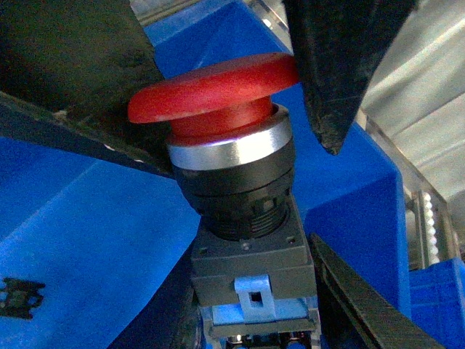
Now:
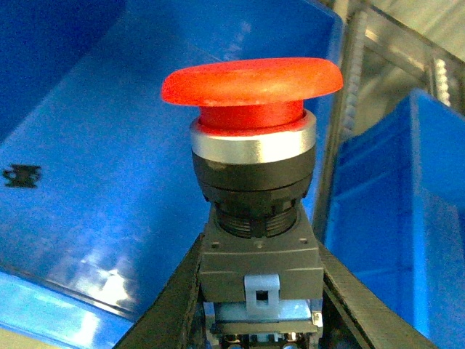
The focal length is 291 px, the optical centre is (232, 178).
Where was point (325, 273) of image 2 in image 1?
on the gripper
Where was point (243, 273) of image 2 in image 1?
moved
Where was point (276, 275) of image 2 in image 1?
moved
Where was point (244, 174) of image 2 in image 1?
moved
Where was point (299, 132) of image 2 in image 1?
moved
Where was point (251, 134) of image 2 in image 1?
moved
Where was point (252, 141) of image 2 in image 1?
moved
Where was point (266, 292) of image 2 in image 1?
moved
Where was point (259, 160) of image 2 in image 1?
moved
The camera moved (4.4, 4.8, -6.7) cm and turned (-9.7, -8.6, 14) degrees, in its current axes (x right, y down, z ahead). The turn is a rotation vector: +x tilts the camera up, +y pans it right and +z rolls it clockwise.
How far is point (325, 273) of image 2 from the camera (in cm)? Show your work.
Same point in image 1: it moves with the camera, so can't triangulate
Estimated depth ≈ 7.5 cm
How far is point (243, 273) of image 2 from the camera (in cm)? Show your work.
Same point in image 1: it moved, so can't triangulate
Estimated depth ≈ 7.1 cm
